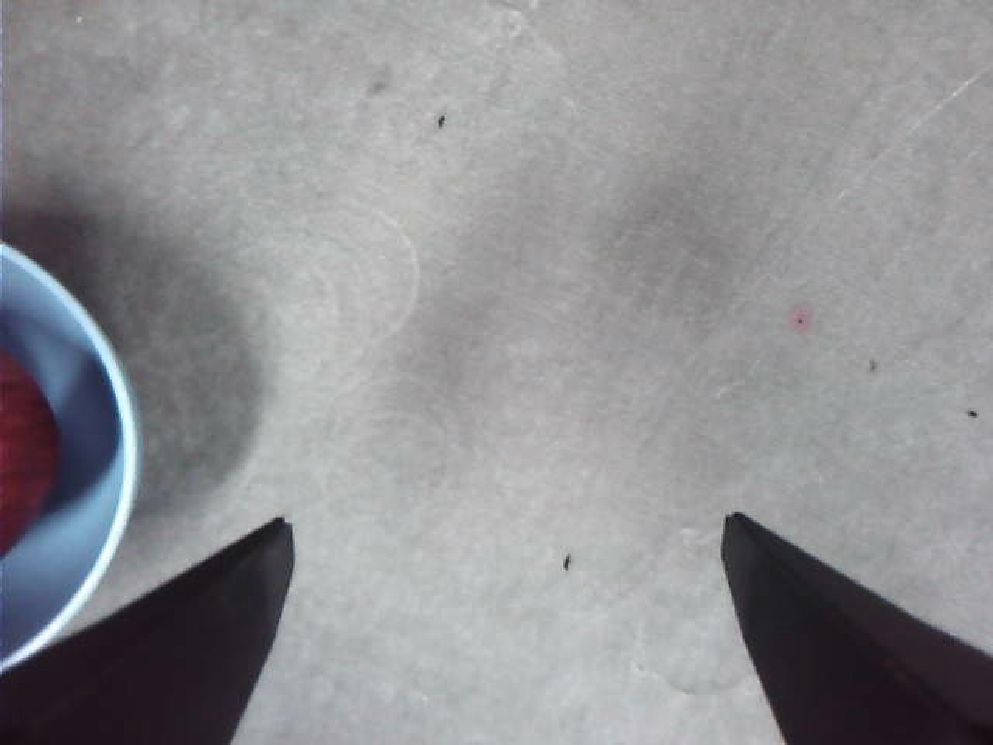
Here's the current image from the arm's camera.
1. With 40 millimetres more along my pointing direction, would I still be short of the bowl at (x=93, y=467)?
yes
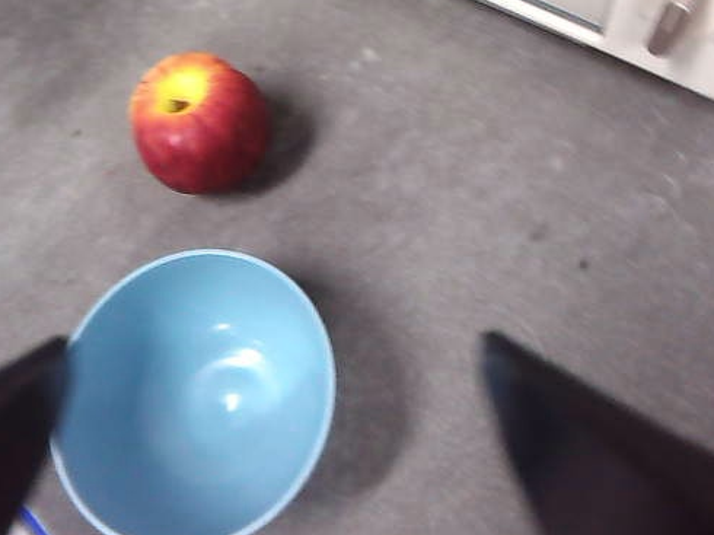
2. With 300 millimetres more along my pointing direction, would I still be short of the blue bowl at (x=194, y=397)?
no
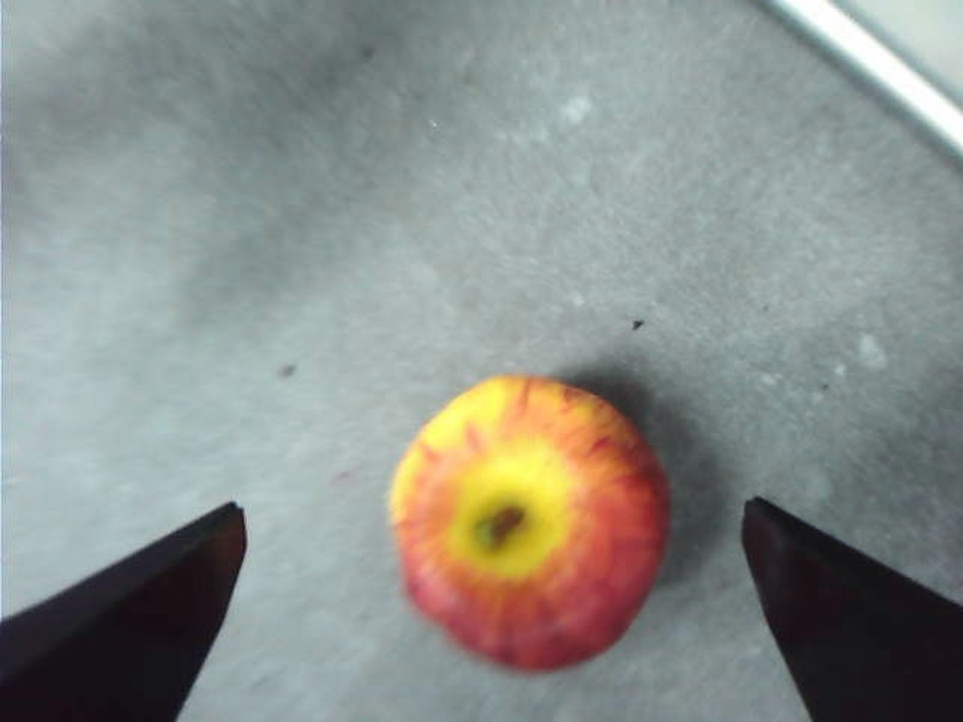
3. With 63 millimetres more along my pointing direction, would I still be short of the apple at (x=527, y=521)?
no
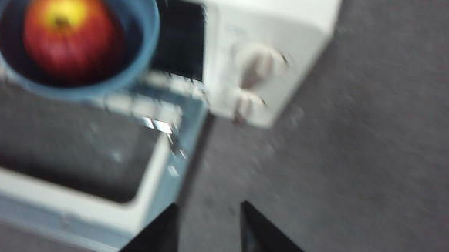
4. With 200 millimetres more along my pointing direction, would I still be short of the apple at (x=69, y=28)?
no
